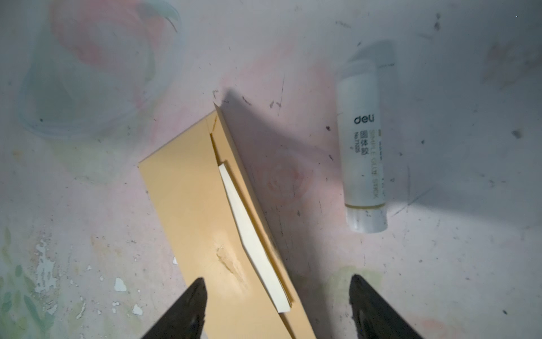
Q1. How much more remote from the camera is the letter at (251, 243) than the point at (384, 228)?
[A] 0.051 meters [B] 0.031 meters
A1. A

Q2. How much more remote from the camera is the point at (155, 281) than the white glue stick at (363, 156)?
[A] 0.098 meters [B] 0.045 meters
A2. A

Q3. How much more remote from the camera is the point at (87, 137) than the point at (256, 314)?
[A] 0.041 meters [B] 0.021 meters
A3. A

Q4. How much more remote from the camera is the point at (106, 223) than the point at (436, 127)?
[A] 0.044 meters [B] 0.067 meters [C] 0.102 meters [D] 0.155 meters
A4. C

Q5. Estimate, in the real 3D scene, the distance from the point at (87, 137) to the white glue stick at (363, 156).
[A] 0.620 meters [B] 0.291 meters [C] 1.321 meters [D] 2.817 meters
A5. B

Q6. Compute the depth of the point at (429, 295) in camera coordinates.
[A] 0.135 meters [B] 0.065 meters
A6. A

